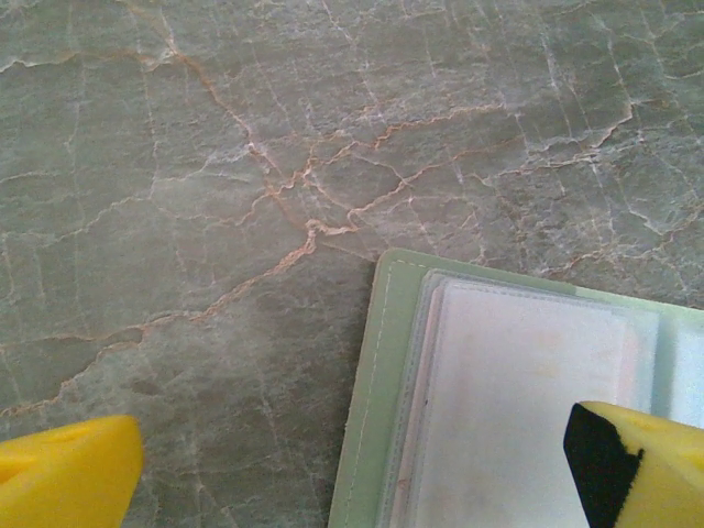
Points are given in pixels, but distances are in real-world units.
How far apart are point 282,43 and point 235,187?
0.045 m

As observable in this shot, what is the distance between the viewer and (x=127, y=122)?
12.1cm

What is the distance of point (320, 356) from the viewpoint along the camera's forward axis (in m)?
0.120

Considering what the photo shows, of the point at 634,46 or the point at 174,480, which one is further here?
the point at 634,46

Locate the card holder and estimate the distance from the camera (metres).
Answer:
(369, 385), 0.120 metres

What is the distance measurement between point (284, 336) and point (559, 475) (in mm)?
85

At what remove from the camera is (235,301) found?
0.119 meters

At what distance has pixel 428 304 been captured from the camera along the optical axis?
4.86 inches

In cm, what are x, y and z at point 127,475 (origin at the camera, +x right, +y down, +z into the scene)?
(-4.6, 4.4, 9.0)

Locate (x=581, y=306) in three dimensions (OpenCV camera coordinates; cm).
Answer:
(6.9, 1.2, 12.6)

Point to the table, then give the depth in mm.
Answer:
[220,165], 122 mm

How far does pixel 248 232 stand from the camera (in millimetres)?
121

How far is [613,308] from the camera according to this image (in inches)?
4.99

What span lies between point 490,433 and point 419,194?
71 mm

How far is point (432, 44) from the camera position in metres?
0.130

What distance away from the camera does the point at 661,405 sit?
12.3 cm
